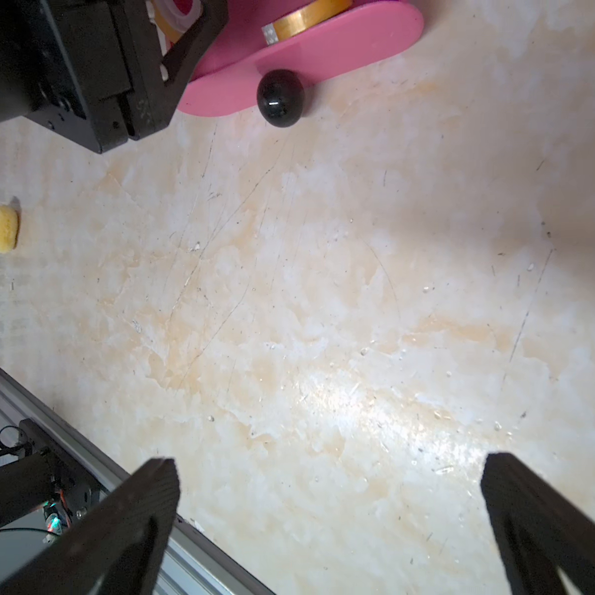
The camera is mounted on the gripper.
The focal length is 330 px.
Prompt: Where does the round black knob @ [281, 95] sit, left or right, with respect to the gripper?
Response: Left

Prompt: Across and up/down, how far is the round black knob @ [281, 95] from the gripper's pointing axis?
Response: Left 28mm, up 98mm

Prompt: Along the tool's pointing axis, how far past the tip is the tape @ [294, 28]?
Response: Approx. 152mm

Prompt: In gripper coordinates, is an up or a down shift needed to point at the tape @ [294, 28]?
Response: Up

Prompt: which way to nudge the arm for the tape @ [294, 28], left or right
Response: Left

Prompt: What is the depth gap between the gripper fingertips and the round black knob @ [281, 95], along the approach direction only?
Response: Approx. 171mm

